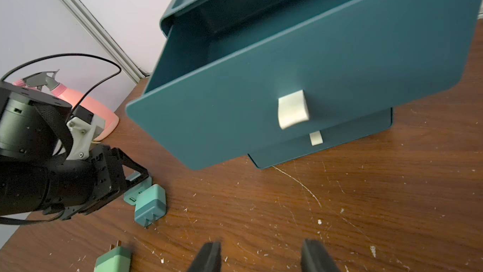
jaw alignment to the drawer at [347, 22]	Right by 46 millimeters, then up by 76 millimeters
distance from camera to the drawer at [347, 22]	114 millimeters
